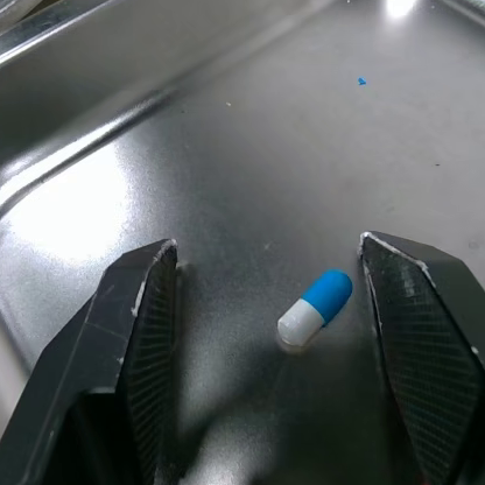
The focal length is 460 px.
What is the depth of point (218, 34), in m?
0.140
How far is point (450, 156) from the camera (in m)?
0.116
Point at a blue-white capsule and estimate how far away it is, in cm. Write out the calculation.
Position in the image: (331, 290)
Opposite edges: (283, 342), (347, 275)
Span in the image = √((347 - 283)² + (342 - 275)²) = 93 px
Real span ≈ 2.1 cm
Depth = focal length × real span / span in the image = 460 × 2.1 / 93 = 10.4 cm
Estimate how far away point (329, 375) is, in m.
0.093
